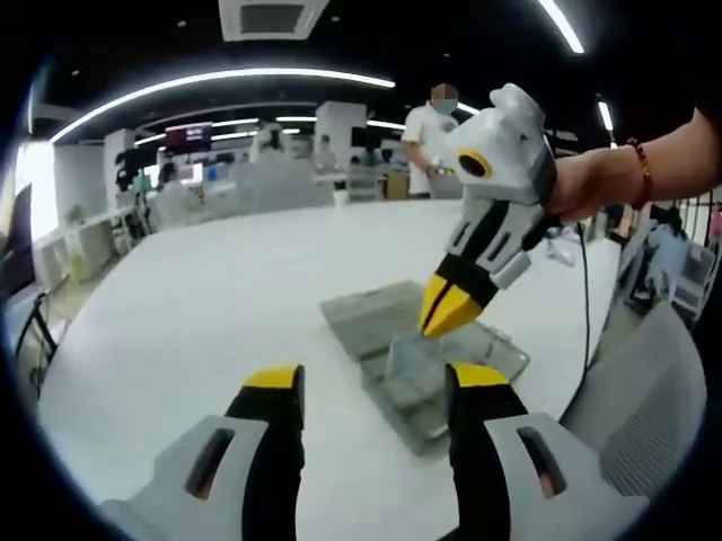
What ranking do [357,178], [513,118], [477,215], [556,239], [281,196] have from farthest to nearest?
1. [357,178]
2. [281,196]
3. [556,239]
4. [477,215]
5. [513,118]

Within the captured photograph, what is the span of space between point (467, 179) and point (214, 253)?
0.68 metres

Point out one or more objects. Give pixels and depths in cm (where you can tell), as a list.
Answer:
- faint divider (408, 358)
- cable (587, 304)
- chair (649, 395)
- white table (226, 293): 41.2 cm
- clear plastic fixture box (389, 310)

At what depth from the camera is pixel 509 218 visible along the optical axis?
6.29 inches

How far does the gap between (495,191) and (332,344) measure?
273mm

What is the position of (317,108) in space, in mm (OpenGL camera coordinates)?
(-1102, 3174, -4125)

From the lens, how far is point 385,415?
0.708 feet

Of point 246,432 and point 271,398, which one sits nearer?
point 246,432

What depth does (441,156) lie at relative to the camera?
4.888 feet

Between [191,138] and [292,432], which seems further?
[191,138]

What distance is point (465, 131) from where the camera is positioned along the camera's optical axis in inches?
5.60

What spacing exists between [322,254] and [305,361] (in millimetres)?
356

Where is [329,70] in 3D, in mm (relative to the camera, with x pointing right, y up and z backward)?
(-688, 3220, -3020)

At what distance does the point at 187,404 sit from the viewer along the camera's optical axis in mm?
184

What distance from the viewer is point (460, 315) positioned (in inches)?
6.60

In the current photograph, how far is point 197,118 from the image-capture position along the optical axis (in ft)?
10.94

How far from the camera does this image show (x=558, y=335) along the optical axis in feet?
1.02

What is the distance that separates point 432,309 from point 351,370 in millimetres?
149
